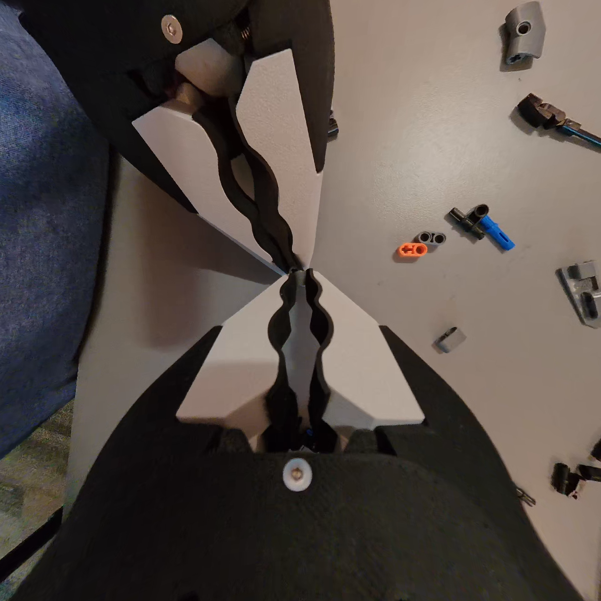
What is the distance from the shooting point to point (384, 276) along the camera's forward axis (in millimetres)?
159

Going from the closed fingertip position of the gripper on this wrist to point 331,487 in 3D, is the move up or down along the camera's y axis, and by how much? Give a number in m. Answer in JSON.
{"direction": "down", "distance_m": 0.050}

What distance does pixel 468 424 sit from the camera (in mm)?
63

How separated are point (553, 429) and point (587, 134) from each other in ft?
0.54

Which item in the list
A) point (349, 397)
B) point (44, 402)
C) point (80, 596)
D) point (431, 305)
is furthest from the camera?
point (44, 402)

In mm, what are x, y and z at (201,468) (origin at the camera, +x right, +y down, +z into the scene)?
(-20, 33, 50)

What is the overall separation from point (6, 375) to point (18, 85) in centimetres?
15.0

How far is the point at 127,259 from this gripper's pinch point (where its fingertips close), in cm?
13.3

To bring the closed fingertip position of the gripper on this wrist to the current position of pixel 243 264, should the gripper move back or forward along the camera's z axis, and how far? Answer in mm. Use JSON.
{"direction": "forward", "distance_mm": 20}

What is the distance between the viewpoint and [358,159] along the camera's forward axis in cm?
15.7

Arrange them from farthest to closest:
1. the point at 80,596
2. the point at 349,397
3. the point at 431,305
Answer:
the point at 431,305, the point at 349,397, the point at 80,596

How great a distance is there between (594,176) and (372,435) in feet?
0.63

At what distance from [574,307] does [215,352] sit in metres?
0.19

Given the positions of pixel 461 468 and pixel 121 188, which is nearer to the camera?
pixel 461 468

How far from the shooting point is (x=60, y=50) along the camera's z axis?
0.08 m

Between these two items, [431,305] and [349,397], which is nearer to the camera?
[349,397]

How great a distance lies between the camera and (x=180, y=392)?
0.07 metres

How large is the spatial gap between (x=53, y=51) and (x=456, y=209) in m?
0.18

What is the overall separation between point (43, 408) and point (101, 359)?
4.8 centimetres

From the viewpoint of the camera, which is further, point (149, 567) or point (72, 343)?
point (72, 343)

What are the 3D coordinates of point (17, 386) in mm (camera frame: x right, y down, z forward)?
(-173, 52, 154)

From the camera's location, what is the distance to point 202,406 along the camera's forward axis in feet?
0.22

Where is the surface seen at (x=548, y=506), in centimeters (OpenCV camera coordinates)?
(14.9, 12.4, 15.2)

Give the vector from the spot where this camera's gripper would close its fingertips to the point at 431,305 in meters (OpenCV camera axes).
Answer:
(0.080, 0.018, 0.003)

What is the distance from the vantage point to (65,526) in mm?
46

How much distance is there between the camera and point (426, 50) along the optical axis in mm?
146

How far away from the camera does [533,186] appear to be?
0.14 m
